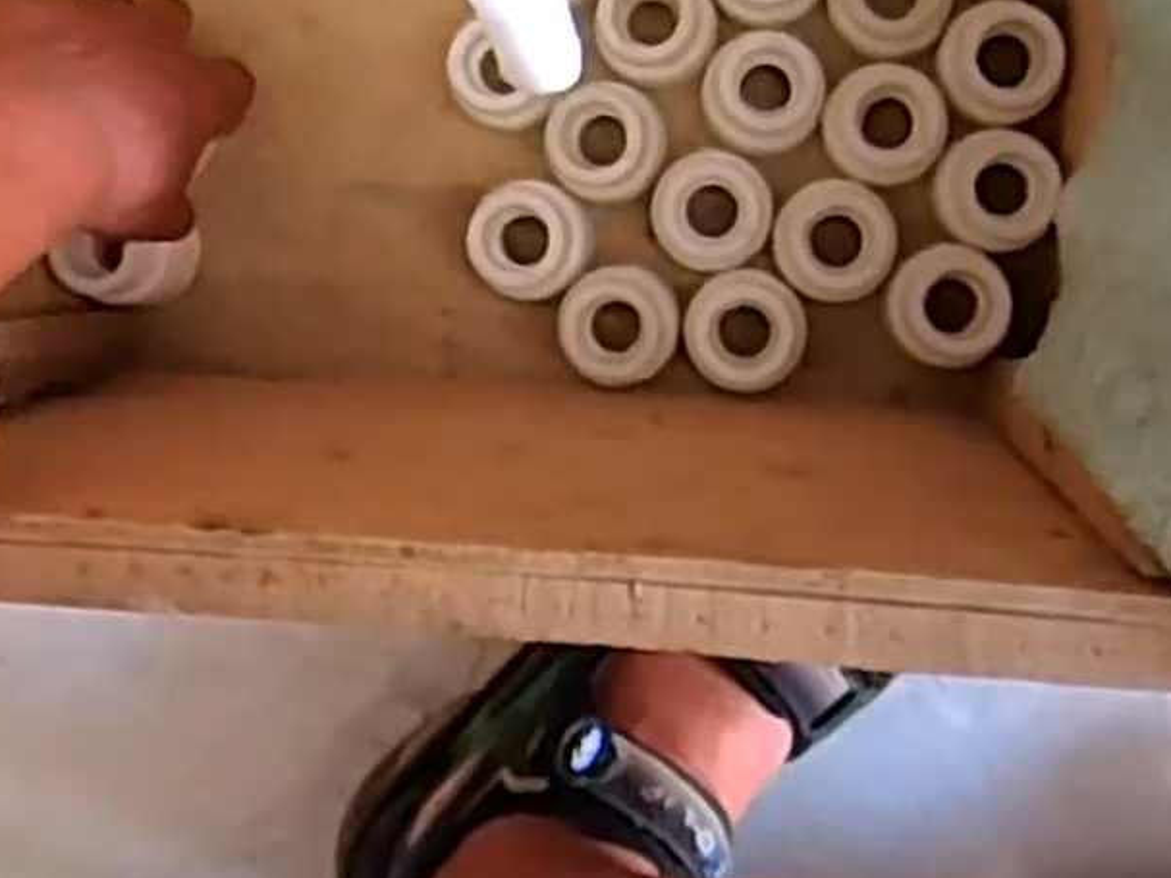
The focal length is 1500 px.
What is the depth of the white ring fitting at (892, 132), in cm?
52.8
